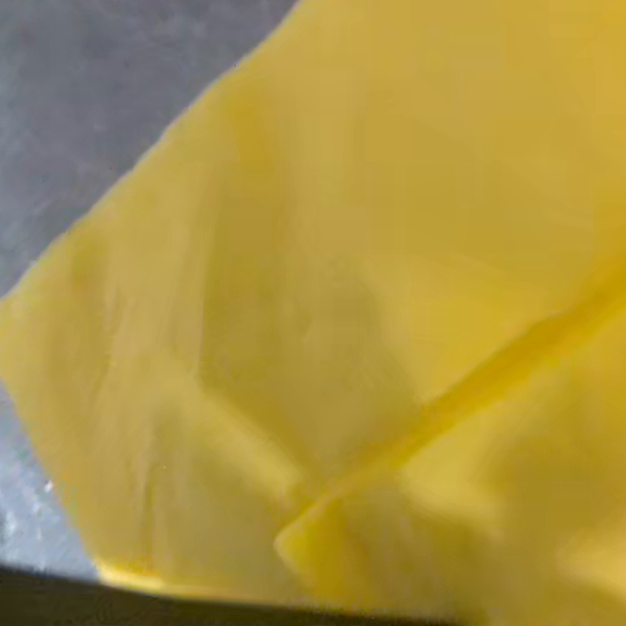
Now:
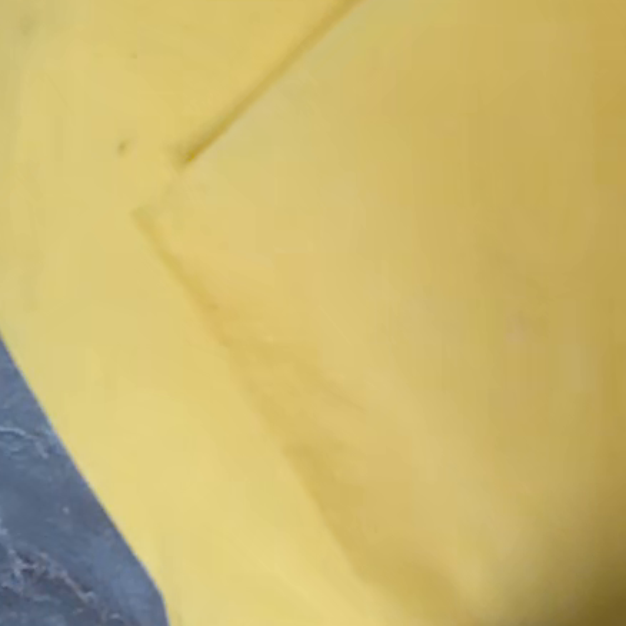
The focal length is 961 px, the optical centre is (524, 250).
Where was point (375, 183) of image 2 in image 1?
[408, 481]
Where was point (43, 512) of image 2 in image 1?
out of view
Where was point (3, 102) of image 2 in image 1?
[97, 366]
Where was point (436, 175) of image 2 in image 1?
[456, 481]
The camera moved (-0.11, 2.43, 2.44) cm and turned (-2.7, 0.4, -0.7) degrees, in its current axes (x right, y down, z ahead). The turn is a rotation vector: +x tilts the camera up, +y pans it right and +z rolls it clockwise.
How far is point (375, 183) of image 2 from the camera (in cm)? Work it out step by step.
Same point in image 1: (408, 481)
Lens distortion: small, but non-square pixels can throw off triangulation
Estimated depth ≈ 8.3 cm
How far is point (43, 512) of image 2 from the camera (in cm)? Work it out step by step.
Same point in image 1: out of view, so can't triangulate
Estimated depth ≈ 14.0 cm
